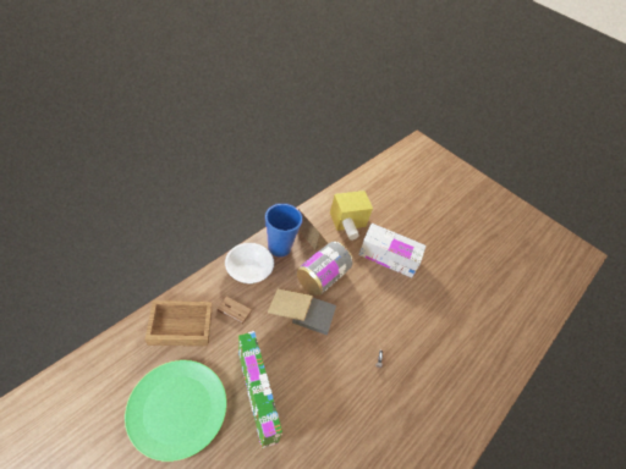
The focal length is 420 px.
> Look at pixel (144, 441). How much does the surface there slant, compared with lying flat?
22 deg
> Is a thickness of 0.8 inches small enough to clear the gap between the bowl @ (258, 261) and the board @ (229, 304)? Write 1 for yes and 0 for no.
1
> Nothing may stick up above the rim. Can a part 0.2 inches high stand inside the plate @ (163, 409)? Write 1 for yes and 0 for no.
1
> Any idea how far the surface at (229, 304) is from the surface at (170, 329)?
4.8 inches
